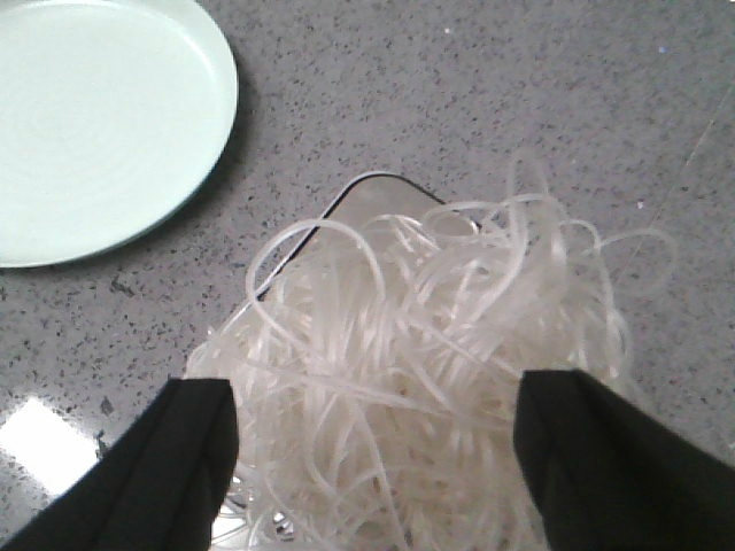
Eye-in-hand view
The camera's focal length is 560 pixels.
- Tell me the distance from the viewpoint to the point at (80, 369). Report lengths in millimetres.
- 247 millimetres
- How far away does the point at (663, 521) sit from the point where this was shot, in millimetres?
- 71 millimetres
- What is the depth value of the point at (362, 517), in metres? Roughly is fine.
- 0.18 metres
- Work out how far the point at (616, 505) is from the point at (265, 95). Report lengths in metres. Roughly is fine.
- 0.28 metres
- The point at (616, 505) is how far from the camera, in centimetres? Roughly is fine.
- 7 centimetres
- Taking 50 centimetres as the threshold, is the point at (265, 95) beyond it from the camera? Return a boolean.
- false
